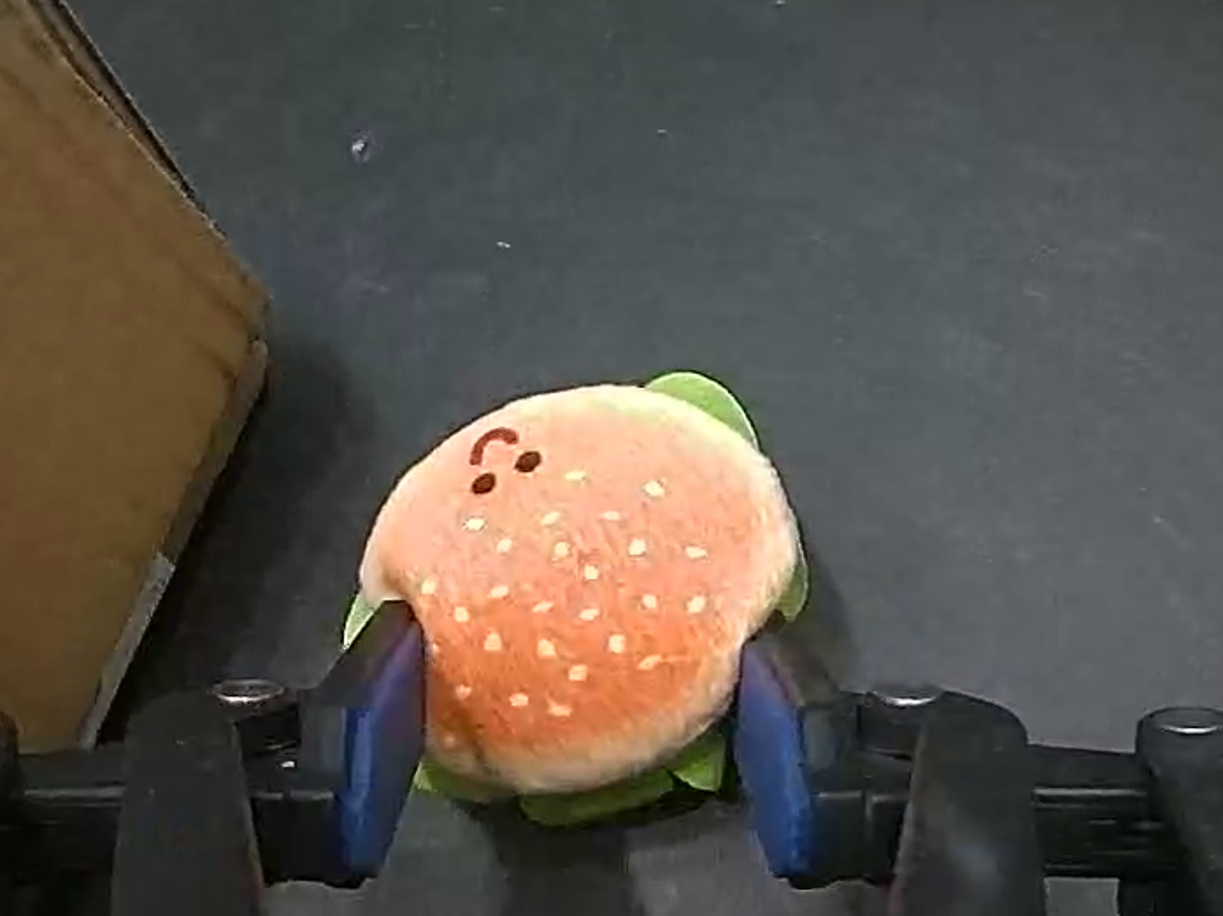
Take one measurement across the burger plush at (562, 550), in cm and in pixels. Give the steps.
True size: about 4.2 cm
Opposite edges: (485, 416), (681, 757)
Apparent size = sqrt((681 - 485)^2 + (757 - 416)^2) = 393 px
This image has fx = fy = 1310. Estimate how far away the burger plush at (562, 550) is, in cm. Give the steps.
Distance from the camera = focal length * true size / apparent size = 1310 * 4.2 / 393 = 14.0 cm
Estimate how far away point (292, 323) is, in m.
0.23
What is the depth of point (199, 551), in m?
0.21
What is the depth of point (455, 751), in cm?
13.1
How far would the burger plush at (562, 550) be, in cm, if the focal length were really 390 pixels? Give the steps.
Distance from the camera = focal length * true size / apparent size = 390 * 4.2 / 393 = 4.2 cm
